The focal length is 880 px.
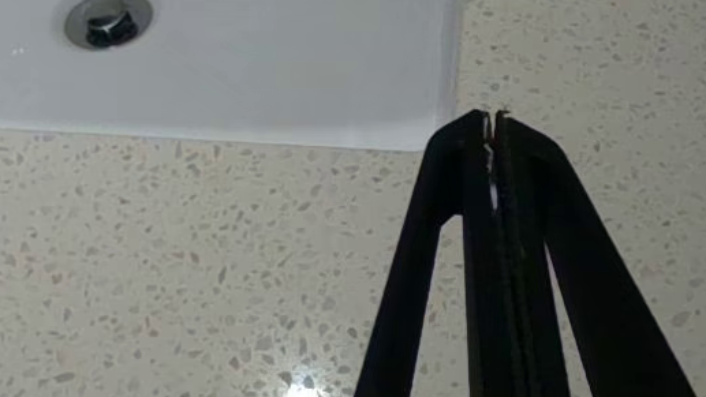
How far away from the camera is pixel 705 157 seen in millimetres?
272

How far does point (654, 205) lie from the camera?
0.863ft

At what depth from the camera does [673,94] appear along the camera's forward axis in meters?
0.291

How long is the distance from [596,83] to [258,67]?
266 millimetres

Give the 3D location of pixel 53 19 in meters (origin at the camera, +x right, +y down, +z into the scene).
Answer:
(-0.192, -0.116, 0.581)

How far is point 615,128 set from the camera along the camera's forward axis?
0.285 metres

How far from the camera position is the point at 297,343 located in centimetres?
23.8

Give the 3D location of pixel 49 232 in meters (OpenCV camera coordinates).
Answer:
(-0.092, 0.010, 0.276)

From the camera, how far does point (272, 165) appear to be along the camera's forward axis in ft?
0.939

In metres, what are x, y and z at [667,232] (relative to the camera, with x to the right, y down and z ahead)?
(0.094, 0.010, 0.256)

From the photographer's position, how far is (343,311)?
9.56 inches

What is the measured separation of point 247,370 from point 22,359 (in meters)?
0.062

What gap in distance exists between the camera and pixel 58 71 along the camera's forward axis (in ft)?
1.800

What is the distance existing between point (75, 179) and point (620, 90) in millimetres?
185

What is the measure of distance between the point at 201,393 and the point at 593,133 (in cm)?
14.9

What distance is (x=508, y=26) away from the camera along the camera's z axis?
0.327 metres
